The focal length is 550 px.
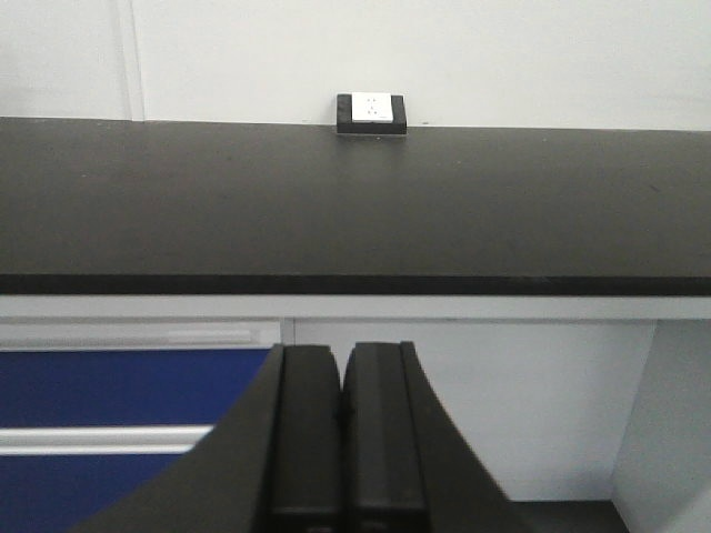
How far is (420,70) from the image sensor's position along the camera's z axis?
3.841 feet

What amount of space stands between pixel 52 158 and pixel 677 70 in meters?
1.25

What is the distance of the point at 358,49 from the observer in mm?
1148

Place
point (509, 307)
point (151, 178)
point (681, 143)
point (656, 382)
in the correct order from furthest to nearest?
point (681, 143)
point (656, 382)
point (151, 178)
point (509, 307)

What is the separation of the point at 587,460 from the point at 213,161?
0.98 metres

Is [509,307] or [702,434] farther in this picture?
[702,434]

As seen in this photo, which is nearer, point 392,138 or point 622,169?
point 622,169

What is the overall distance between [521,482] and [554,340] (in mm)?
367

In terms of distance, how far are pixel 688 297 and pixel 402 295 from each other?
0.997ft

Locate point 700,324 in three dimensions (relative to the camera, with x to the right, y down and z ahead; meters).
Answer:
(0.589, 0.135, 0.904)

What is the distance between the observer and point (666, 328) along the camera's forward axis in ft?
3.27

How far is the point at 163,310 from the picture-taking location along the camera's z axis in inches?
22.60

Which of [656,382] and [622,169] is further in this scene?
[656,382]

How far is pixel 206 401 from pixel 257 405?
596 mm

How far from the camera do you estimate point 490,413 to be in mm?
1113

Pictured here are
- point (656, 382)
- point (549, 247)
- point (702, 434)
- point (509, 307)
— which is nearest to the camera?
point (509, 307)

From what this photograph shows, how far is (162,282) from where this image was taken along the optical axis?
54.9cm

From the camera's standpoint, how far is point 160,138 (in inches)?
41.02

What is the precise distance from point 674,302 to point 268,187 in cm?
52.7

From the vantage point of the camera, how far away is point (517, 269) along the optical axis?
22.69 inches

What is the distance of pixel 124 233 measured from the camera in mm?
632

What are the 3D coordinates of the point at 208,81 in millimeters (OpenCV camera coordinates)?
(-280, -340, 1161)

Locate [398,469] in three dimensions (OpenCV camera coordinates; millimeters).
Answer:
(9, 34, 82)
